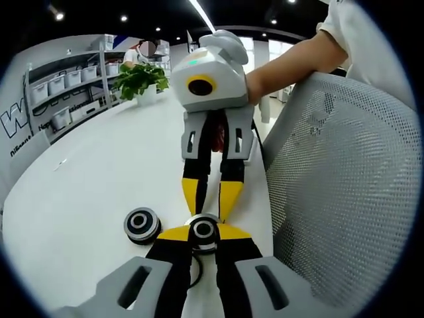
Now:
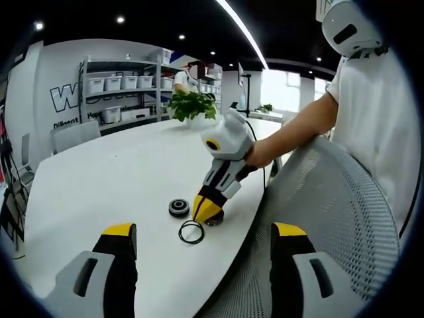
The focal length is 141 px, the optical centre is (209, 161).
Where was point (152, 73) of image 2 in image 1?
[96, 63]
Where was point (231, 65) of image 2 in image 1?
[178, 38]
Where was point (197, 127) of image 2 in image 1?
[148, 102]
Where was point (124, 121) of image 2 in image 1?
[75, 121]
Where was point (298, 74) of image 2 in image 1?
[250, 38]
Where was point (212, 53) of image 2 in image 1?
[158, 29]
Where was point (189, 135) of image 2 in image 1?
[142, 112]
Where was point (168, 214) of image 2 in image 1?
[130, 243]
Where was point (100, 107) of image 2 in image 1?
[49, 115]
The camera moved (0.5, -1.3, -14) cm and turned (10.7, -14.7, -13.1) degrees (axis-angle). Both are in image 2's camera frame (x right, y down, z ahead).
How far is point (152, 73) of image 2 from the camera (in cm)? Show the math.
Match in image 1: (96, 63)
Lens distortion: too large to triangulate
Depth ≈ 240.6 cm
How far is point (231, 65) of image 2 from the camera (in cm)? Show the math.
Match in image 1: (178, 38)
Lens distortion: too large to triangulate
Depth ≈ 473.0 cm
